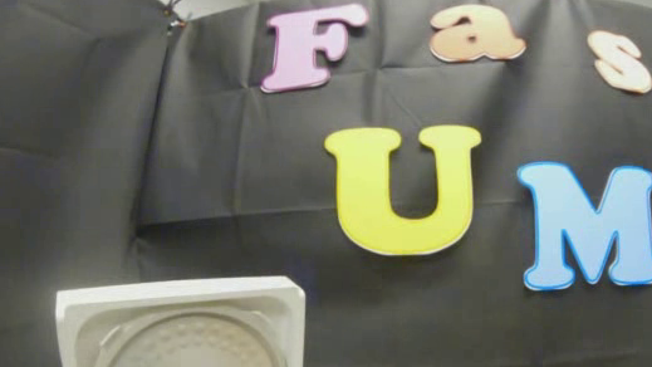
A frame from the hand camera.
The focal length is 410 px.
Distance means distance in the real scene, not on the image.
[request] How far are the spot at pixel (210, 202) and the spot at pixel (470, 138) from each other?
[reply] Close to 0.647 meters.
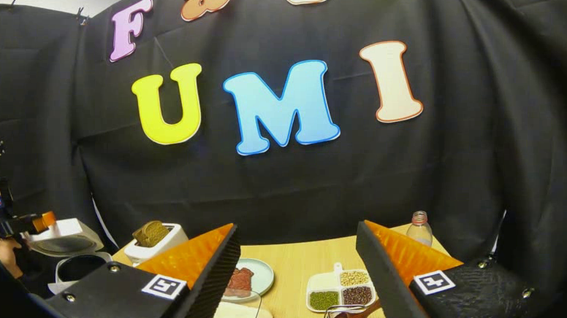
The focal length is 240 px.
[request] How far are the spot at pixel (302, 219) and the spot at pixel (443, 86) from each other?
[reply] Close to 0.729 meters.
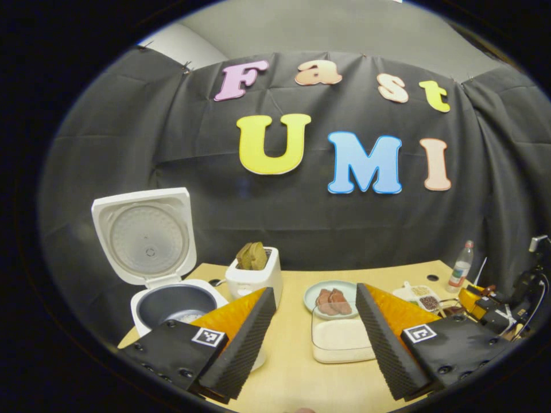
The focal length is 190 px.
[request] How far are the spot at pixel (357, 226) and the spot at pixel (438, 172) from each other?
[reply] Close to 0.552 meters.
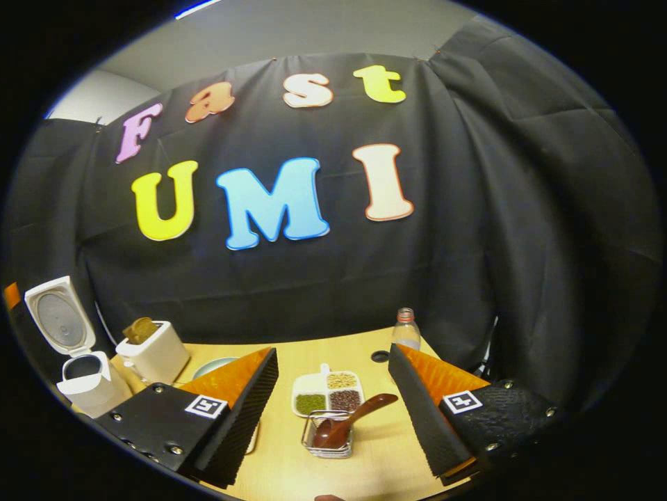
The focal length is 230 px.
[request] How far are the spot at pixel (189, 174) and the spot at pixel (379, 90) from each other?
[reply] Close to 0.840 meters.
